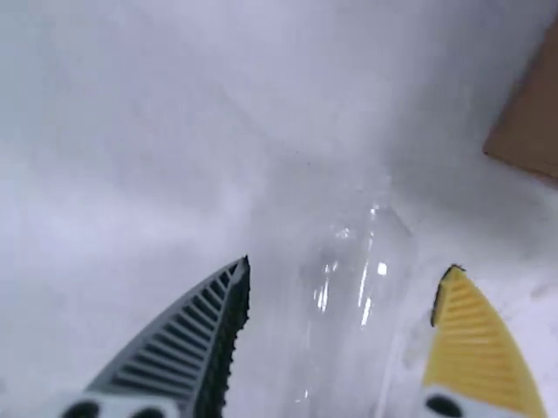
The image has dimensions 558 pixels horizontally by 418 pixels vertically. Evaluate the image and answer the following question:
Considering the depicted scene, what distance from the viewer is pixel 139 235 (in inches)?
5.71

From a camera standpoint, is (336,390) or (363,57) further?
(336,390)

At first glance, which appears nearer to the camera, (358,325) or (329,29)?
(329,29)

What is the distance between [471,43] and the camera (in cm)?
13.3

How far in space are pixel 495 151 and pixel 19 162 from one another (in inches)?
6.39

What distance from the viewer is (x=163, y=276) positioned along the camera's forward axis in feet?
0.49

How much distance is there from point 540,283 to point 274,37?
0.14m

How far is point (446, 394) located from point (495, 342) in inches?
0.98

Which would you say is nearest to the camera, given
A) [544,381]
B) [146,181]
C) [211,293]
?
[211,293]

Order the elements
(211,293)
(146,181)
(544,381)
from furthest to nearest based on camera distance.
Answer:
(544,381) → (146,181) → (211,293)

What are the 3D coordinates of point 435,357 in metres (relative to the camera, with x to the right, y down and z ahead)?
(0.037, 0.035, 0.094)

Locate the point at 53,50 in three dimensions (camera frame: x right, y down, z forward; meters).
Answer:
(-0.073, -0.051, 0.127)

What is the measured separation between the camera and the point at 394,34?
131 mm

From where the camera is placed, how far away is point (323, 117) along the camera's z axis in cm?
13.7

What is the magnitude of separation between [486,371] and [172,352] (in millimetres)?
71

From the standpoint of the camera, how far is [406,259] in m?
0.15

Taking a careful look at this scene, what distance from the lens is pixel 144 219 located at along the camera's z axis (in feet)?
0.47

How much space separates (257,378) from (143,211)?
85mm

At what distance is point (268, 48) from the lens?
13.0cm

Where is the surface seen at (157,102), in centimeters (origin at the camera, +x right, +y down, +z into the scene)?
(-4.1, -3.6, 13.2)

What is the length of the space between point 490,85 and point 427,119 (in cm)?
2.4

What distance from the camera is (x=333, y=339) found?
16.2 centimetres

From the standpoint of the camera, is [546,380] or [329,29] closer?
[329,29]
